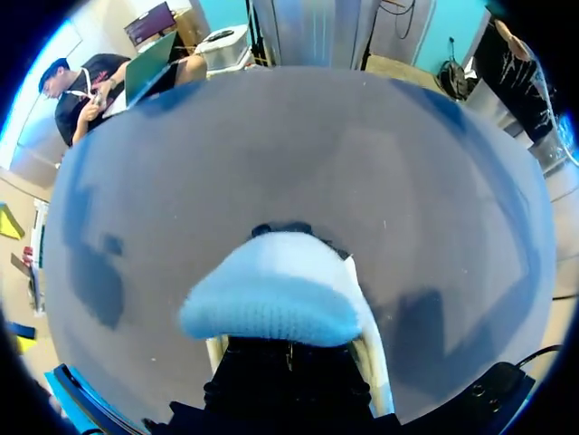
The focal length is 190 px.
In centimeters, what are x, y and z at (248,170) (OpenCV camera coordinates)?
(-3.8, -4.8, 17.5)

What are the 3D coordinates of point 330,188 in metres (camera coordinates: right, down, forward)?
(0.038, -0.030, 0.165)

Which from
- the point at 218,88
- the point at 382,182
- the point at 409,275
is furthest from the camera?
the point at 218,88

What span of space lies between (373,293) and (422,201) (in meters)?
0.10

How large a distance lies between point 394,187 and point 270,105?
0.535 feet

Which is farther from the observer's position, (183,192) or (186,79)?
(186,79)

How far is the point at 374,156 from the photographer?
17.0 centimetres

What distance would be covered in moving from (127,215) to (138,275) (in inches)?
3.10

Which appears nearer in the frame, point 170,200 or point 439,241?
point 439,241

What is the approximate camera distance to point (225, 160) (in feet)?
0.59

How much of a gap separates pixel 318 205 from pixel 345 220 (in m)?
0.03

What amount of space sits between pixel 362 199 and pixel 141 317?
262 millimetres

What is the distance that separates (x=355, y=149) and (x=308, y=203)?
76 millimetres

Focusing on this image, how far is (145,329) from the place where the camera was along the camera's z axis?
0.14 metres

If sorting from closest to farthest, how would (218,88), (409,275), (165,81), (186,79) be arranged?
(409,275)
(218,88)
(165,81)
(186,79)

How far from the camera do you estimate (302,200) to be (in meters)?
0.16

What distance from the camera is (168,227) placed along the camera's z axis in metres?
0.17

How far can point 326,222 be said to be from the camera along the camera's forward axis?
0.16 m

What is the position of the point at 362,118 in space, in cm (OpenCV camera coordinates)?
(8.4, -11.7, 18.2)

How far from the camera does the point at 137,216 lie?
0.17 metres

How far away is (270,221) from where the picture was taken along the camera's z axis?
16.1 cm

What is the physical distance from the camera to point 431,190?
157 mm

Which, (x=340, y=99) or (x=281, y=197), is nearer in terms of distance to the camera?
(x=281, y=197)
